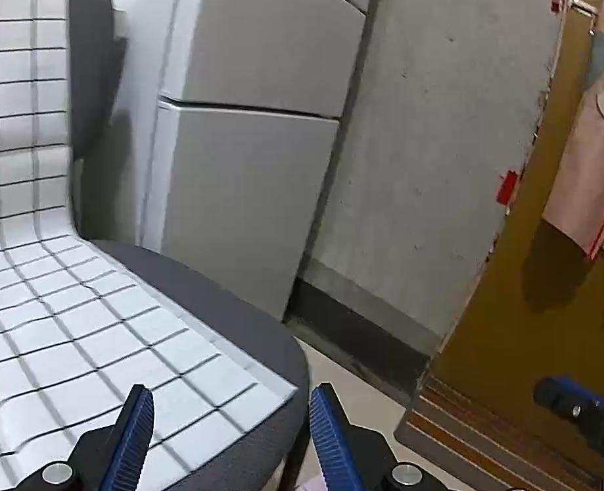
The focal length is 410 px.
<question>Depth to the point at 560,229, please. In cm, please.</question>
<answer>65.3 centimeters</answer>
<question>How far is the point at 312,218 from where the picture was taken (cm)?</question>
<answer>99.6 centimeters</answer>
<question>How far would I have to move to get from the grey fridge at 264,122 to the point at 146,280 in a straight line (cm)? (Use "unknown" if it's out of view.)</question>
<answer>39.3 centimeters</answer>
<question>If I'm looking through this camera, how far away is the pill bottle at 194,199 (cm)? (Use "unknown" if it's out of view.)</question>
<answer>unknown</answer>
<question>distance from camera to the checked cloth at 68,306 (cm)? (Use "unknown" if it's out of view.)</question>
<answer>30.2 centimeters</answer>
